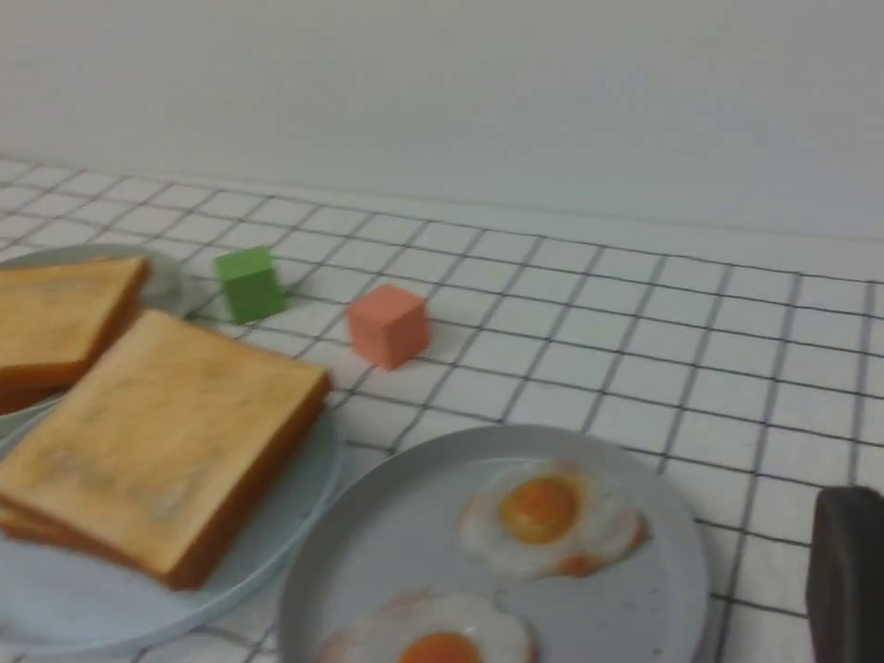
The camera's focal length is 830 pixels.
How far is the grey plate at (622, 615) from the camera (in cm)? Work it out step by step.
Actual size ~ 18.3 cm
Opposite edges: (304, 544), (702, 544)
Size in pixels = 702 - 304 = 398 px
Depth = focal length * actual size / size in pixels = 830 * 18.3 / 398 = 38.2 cm
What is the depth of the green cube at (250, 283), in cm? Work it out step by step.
Actual size ~ 4.7 cm
Opposite edges: (239, 250), (262, 317)
Size in pixels = sqrt((262 - 239)**2 + (317 - 250)**2) = 71 px
Depth = focal length * actual size / size in pixels = 830 * 4.7 / 71 = 54.9 cm
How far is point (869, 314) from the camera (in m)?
0.543
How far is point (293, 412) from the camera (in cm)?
41.4
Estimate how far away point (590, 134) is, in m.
0.615
